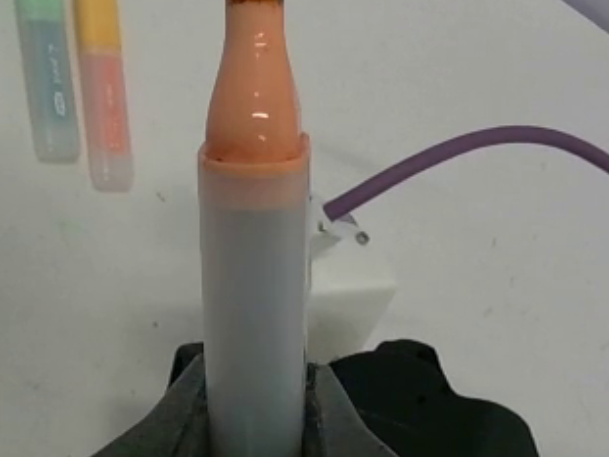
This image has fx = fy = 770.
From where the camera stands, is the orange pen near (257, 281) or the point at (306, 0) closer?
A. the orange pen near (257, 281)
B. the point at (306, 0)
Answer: A
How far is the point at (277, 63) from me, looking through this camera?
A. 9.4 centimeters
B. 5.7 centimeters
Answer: A
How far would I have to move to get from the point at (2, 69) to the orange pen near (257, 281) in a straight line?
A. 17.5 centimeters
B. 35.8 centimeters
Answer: B
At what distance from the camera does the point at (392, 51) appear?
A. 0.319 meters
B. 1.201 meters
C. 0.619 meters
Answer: C
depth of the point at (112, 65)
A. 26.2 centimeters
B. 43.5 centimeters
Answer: B
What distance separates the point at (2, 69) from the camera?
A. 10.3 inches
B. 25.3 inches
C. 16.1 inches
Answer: C
